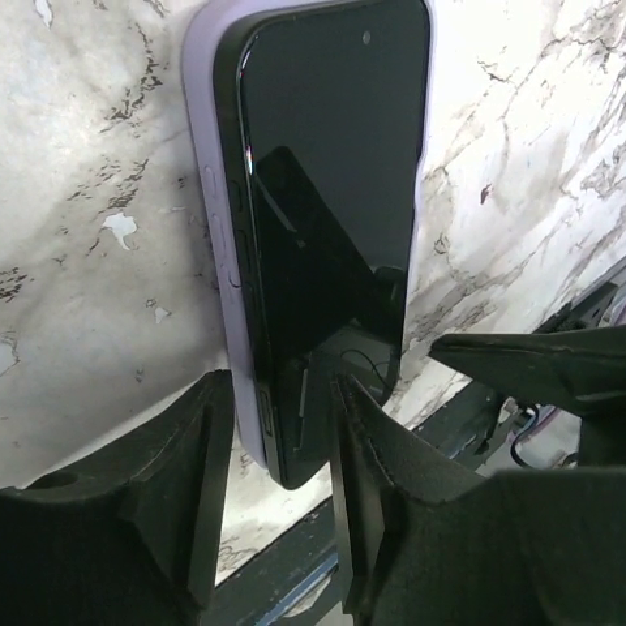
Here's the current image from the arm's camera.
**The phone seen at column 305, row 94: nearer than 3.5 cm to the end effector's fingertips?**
no

